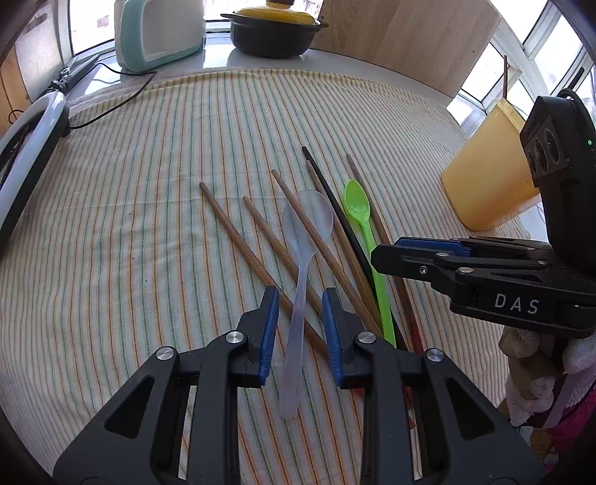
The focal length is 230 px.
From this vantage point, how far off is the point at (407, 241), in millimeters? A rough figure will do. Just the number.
153
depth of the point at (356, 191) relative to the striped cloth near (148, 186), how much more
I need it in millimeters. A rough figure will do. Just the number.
40
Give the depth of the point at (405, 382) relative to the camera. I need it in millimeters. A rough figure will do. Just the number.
62
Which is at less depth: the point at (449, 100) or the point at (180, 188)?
point at (180, 188)
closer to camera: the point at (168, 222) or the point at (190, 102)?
point at (168, 222)
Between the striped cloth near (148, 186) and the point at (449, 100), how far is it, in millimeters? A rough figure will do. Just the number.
801
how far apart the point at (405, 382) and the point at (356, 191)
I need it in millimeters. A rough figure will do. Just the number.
156
